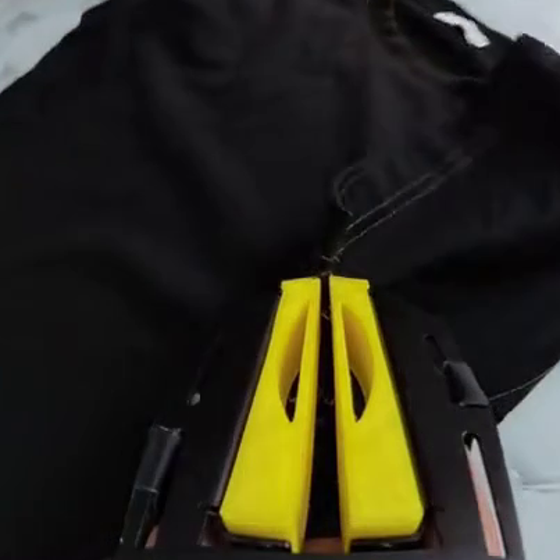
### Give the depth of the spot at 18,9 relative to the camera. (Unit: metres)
That's 0.439 metres.

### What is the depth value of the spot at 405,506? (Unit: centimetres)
That's 5.9 centimetres.

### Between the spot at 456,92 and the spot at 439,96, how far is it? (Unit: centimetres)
approx 1.6 centimetres

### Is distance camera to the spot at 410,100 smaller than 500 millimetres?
Yes

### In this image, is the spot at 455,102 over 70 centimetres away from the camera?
No

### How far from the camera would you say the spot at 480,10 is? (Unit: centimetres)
Roughly 32.3 centimetres.

